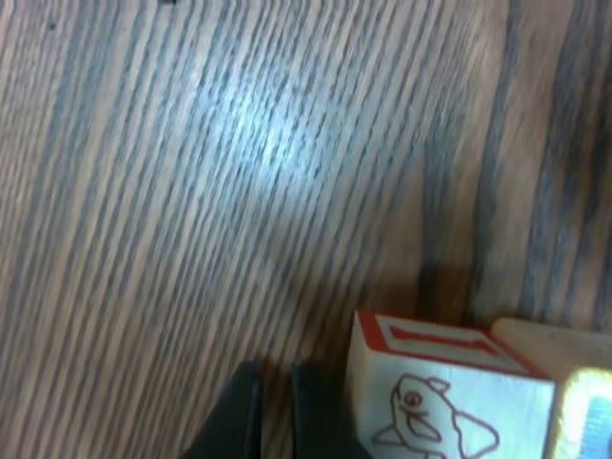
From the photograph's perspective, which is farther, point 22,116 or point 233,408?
point 22,116

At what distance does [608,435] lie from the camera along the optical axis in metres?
0.064

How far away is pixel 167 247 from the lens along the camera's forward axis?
10.0 centimetres

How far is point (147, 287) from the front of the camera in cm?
10.0

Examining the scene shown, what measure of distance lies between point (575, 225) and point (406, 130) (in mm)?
42

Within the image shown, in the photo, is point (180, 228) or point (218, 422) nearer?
point (218, 422)

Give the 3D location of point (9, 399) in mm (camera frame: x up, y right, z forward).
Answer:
(-46, -80, 105)

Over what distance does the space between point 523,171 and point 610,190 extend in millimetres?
18

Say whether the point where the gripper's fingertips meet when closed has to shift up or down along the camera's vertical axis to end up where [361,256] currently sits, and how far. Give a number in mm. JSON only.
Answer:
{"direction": "up", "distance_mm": 28}

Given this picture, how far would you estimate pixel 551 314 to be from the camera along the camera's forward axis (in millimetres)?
95

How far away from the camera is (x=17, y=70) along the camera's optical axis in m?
0.100

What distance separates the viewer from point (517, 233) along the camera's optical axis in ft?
0.309

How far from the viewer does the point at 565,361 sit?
0.067 m

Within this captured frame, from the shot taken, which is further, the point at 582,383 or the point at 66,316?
the point at 66,316

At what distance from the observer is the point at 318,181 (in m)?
0.096

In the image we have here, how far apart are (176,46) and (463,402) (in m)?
0.095

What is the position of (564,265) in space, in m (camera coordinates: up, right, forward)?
(-0.008, 0.056, 0.094)

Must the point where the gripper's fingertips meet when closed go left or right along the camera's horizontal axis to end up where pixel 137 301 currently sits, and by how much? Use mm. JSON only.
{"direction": "left", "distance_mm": 34}

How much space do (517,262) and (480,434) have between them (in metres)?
0.043

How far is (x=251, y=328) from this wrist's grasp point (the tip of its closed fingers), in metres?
0.012

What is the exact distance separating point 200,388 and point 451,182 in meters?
0.077

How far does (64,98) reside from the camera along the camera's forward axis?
100 mm

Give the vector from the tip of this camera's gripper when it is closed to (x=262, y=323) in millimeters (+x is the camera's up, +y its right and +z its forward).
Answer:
(11, -2, 4)

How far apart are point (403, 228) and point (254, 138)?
0.040 metres

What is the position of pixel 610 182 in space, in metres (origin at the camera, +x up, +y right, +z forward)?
(0.010, 0.064, 0.093)
